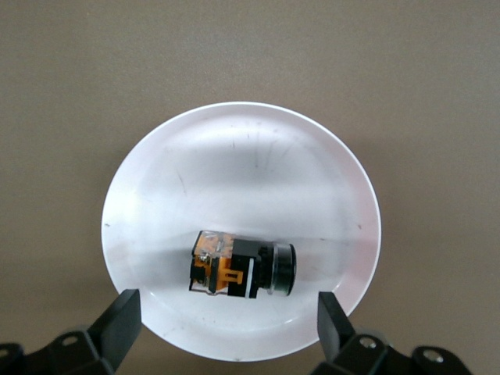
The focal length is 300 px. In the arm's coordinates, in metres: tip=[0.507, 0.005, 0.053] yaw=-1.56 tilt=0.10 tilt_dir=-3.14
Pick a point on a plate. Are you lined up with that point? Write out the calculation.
Plate: pixel (254, 169)
Spot straight below the gripper: (234, 277)
Error right in the image ≈ 0.015 m
Error up in the image ≈ 0.062 m
Image right, in the arm's axes = (cos(yaw), sin(yaw)) = (cos(-1.56), sin(-1.56)) = (0.011, -1.000)
Image up, in the arm's axes = (-sin(yaw), cos(yaw)) = (1.000, 0.011)
Move = error right · image right + error up · image up = 0.015 · (0.011, -1.000) + 0.062 · (1.000, 0.011) = (0.062, -0.014) m
Target = tip + move = (0.507, 0.005) + (0.062, -0.014) = (0.569, -0.009) m
Distance to move = √(0.062² + (-0.014)²) = 0.064 m
Lined up (within 0.02 m)? 0.064 ≥ 0.02, so no
